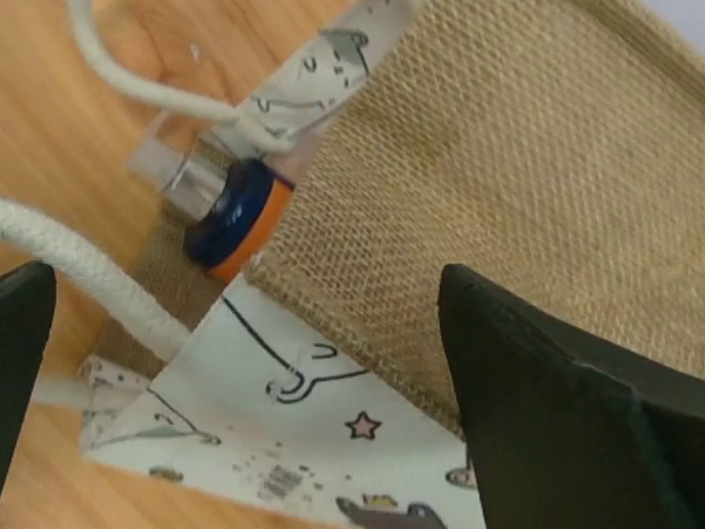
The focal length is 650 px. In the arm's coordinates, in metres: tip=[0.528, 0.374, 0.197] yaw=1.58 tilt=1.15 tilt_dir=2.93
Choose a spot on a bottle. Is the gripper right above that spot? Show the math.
Bottle: at (234, 208)
Going straight down, the gripper lands at: (244, 279)
Offset right in the picture ≈ 0.044 m
Offset up in the picture ≈ 0.042 m
Picture right, in the arm's axes = (cos(yaw), sin(yaw)) = (cos(1.58), sin(1.58)) = (-0.009, 1.000)
Picture up, in the arm's axes = (-sin(yaw), cos(yaw)) = (-1.000, -0.009)
Move = offset right × picture right + offset up × picture up = 0.044 × (-0.009, 1.000) + 0.042 × (-1.000, -0.009) = (-0.042, 0.044) m
New position = tip + move = (0.528, 0.374) + (-0.042, 0.044) = (0.486, 0.418) m
Distance to move = √((-0.042)² + 0.044²) = 0.061 m
Lined up (within 0.02 m)? 0.061 ≥ 0.02, so no
